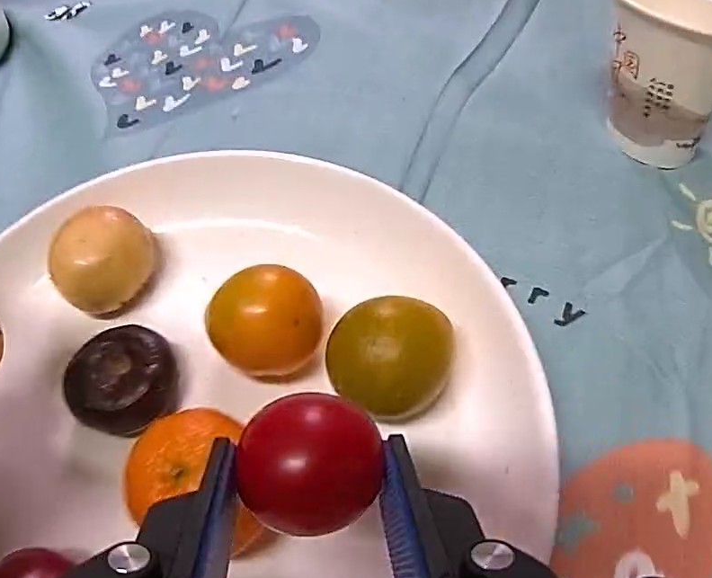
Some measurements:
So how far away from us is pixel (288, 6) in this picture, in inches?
14.4 inches
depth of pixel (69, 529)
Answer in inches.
6.5 inches
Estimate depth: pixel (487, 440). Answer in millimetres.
167 millimetres
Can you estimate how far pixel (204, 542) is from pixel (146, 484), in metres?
0.068 metres
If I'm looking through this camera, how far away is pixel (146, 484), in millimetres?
140 millimetres
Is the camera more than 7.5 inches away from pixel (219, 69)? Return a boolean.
True
